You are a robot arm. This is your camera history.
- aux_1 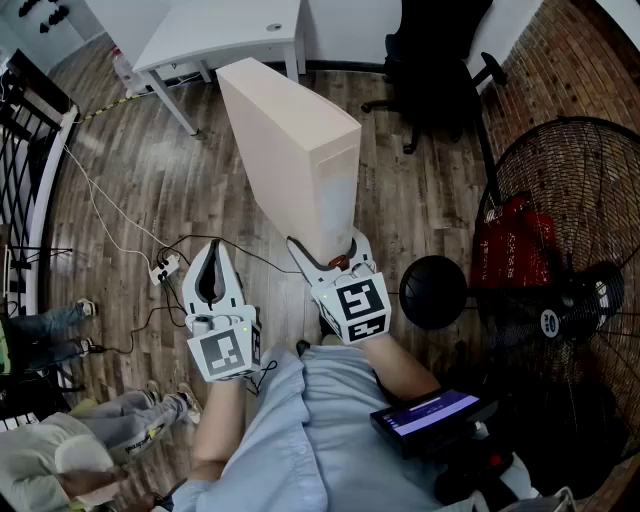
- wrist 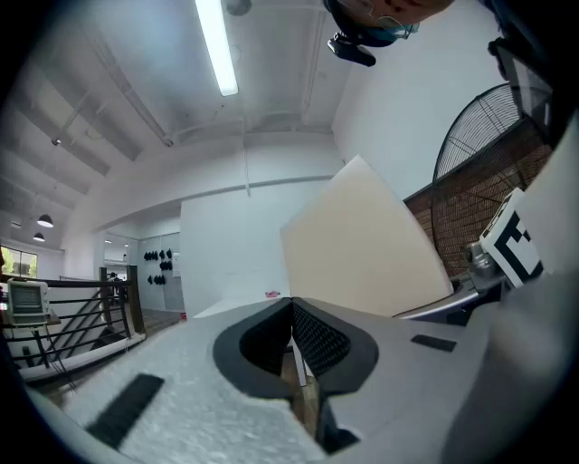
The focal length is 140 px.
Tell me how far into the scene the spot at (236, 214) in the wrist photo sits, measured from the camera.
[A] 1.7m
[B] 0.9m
[A] 1.7m

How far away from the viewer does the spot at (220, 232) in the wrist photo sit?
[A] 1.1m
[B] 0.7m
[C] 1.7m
[C] 1.7m

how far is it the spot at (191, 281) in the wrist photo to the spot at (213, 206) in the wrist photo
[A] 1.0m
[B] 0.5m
[A] 1.0m

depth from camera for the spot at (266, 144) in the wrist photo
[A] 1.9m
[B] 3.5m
[A] 1.9m

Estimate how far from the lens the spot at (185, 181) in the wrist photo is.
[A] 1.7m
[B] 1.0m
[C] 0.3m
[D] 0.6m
[A] 1.7m

